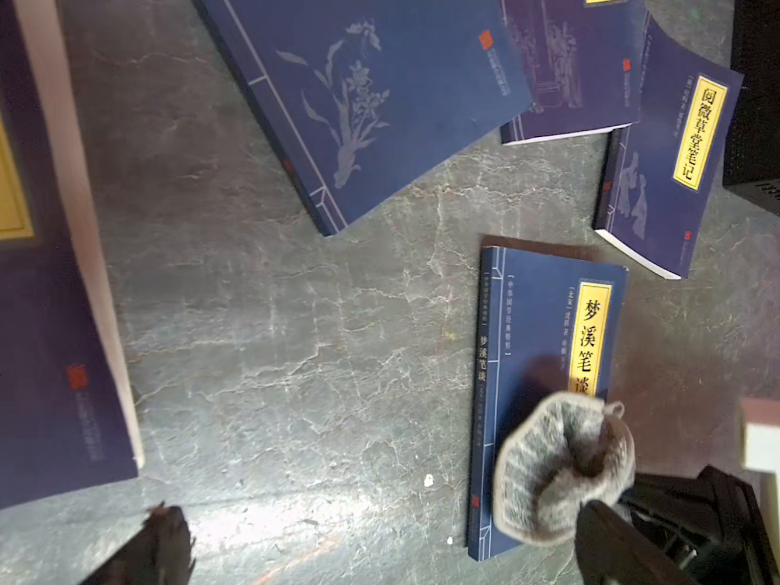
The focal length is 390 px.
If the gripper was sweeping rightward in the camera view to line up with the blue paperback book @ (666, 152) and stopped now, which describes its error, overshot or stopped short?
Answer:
Stopped short.
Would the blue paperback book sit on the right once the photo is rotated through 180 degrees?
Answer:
No.
